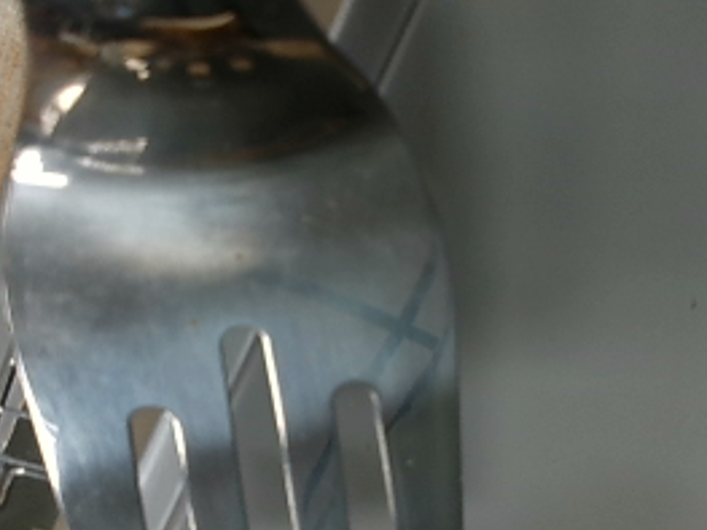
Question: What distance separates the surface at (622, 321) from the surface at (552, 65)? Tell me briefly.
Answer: Around 4.7cm, point to point.

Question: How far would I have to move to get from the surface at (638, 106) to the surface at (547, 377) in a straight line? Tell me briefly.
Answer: 4.8cm

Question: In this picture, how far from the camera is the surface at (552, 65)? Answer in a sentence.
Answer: It's 12.2cm away.

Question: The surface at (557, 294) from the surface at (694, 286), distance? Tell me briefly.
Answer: Estimated: 2.3cm.

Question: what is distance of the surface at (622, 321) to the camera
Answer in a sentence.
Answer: I'd say 14.2cm.

